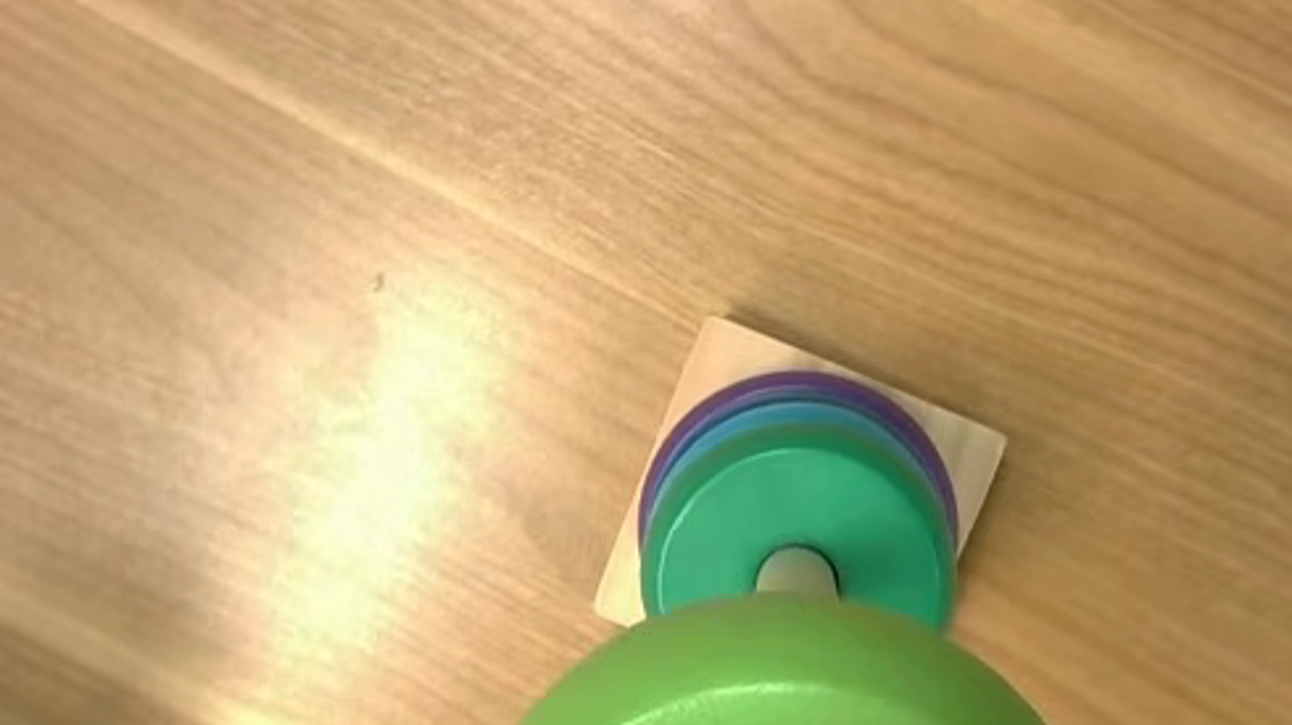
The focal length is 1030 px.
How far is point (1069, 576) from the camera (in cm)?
28.4
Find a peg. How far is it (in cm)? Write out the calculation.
Pixel: (797, 570)
Edges: (760, 566), (833, 575)
Apparent span = sqrt((833 - 760)^2 + (575 - 566)^2) = 74 px
Real span ≈ 1.3 cm
Distance from the camera = focal length * real span / apparent span = 1030 * 1.3 / 74 = 18.1 cm
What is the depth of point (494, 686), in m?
0.291
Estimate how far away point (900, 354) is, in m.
0.277
